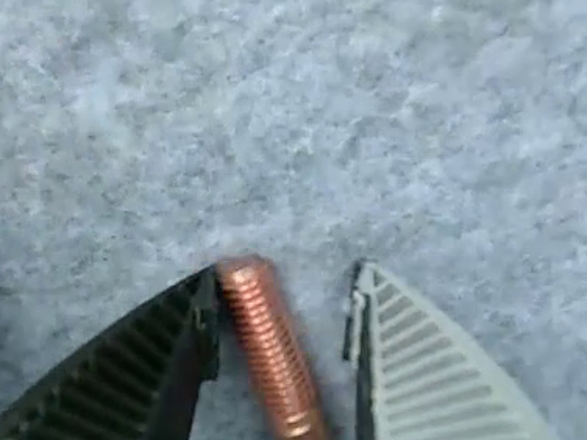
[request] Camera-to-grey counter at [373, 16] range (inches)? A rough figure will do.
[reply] about 4 in
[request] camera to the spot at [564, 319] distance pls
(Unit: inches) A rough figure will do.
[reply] about 5 in
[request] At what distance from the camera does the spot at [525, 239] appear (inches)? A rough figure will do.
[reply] about 5 in
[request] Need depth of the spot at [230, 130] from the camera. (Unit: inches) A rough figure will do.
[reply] about 4 in
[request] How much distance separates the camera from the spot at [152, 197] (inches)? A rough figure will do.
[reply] about 5 in
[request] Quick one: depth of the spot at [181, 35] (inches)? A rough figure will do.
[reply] about 4 in
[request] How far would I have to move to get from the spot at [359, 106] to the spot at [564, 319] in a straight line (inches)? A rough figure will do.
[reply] about 2 in
